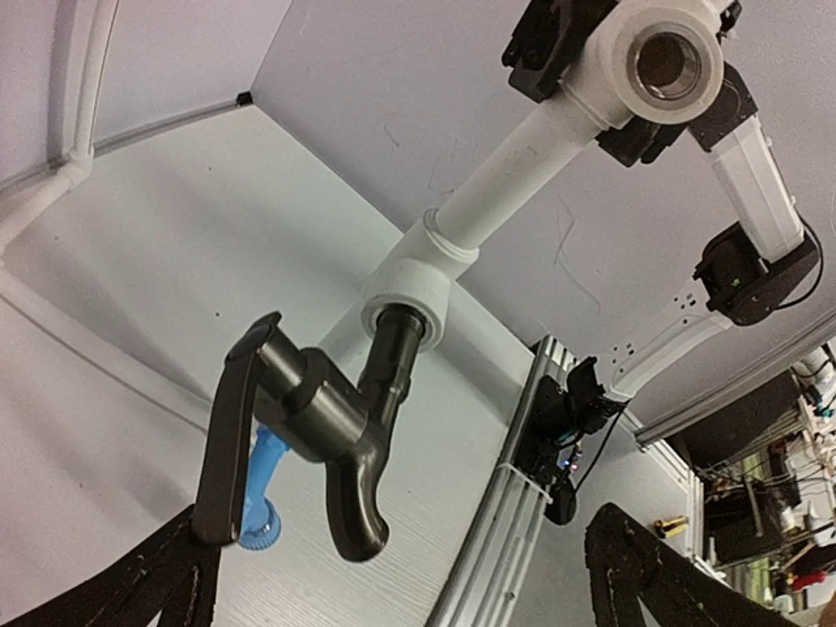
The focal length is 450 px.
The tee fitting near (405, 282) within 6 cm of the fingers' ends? no
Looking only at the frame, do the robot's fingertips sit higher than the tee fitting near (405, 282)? No.
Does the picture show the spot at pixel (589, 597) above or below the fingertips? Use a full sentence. The spot at pixel (589, 597) appears below the fingertips in the picture.
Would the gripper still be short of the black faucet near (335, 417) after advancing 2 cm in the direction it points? yes
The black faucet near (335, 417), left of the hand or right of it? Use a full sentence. In the photo, the black faucet near (335, 417) is found to the left of the gripper.
